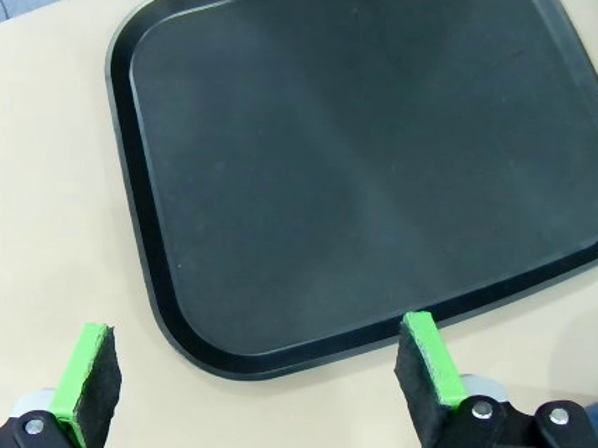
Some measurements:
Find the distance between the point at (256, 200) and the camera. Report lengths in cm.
around 30.9 cm
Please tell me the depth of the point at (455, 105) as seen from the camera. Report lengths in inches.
around 12.9 in
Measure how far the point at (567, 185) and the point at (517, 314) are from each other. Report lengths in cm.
around 9.7 cm
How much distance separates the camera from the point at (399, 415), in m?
around 0.296 m
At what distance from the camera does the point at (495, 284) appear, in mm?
around 307 mm
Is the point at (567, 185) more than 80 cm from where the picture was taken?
no
